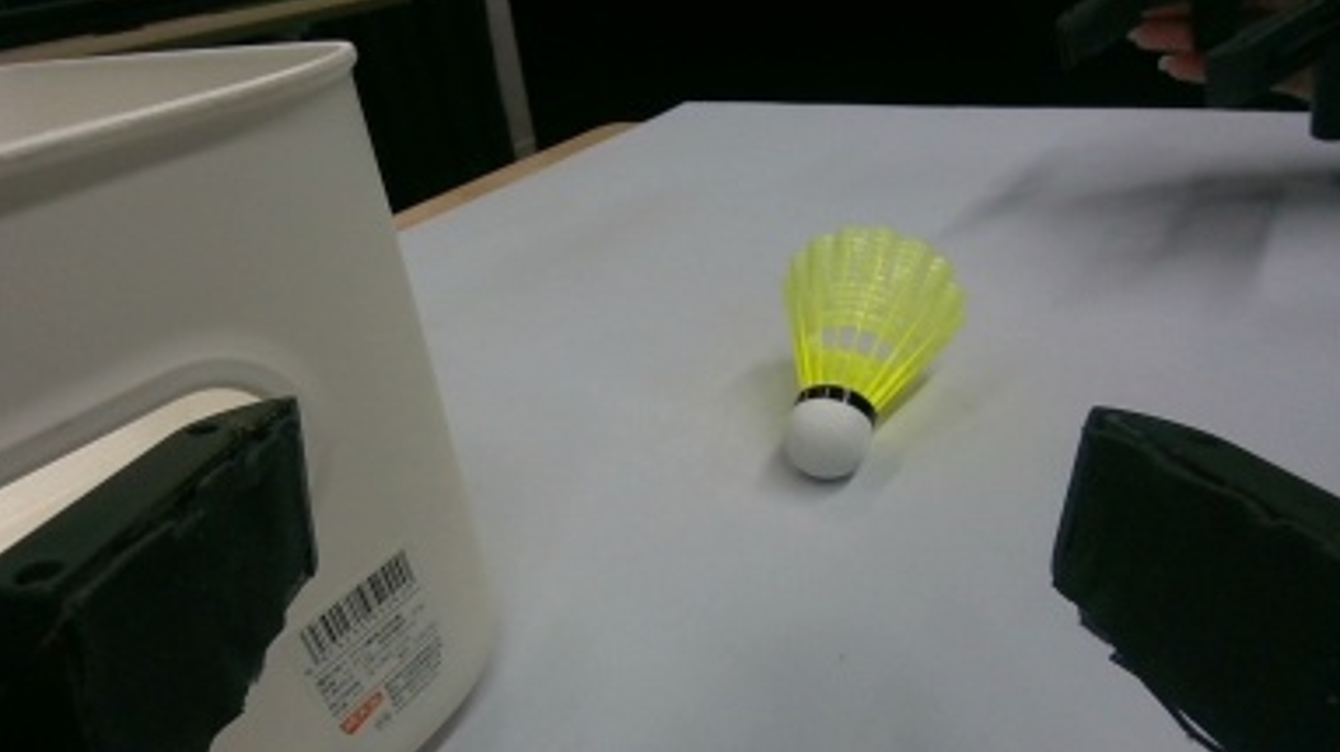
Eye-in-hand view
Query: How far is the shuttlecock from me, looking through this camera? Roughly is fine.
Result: 26 centimeters.
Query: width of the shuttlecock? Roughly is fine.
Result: 5 centimeters.
